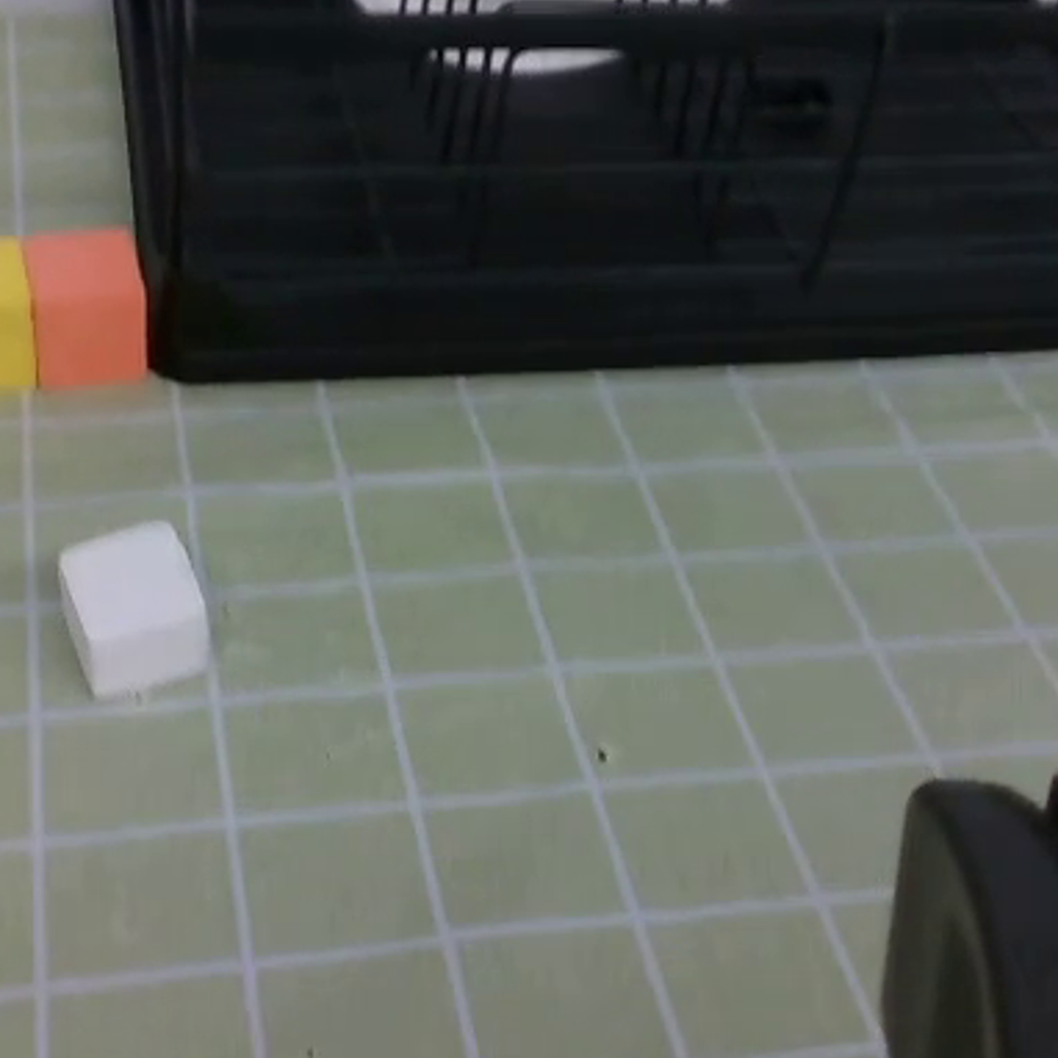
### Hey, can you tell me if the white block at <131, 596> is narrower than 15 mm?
No.

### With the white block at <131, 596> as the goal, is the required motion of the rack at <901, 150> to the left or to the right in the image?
Left.

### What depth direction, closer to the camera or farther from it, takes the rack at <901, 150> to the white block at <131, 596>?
Closer.

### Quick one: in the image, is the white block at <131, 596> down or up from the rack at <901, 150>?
Down.

